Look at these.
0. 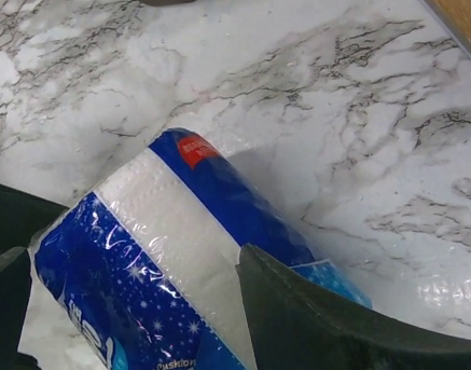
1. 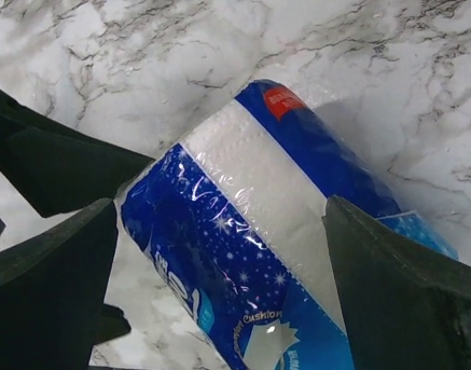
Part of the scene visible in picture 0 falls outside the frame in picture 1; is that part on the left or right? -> right
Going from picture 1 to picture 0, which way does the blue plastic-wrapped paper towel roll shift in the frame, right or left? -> left
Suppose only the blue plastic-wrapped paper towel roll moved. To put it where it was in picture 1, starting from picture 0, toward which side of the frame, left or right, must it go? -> right
